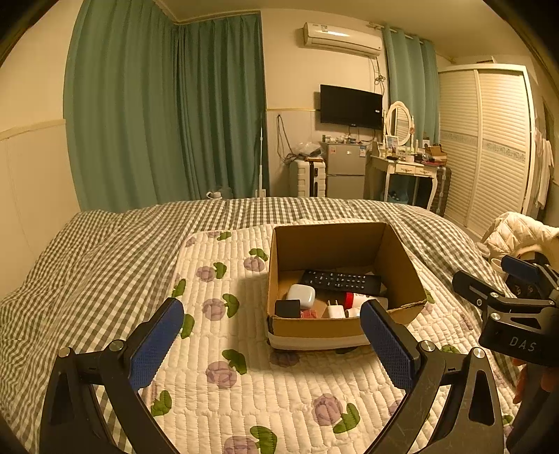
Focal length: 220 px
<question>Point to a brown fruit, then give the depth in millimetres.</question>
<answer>Not found.</answer>
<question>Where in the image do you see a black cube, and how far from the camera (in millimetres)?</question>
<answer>[287, 307], 306 mm</answer>
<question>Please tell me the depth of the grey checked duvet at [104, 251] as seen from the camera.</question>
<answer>394 mm.</answer>
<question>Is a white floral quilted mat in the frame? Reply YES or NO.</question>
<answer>YES.</answer>
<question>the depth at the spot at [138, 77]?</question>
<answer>993 mm.</answer>
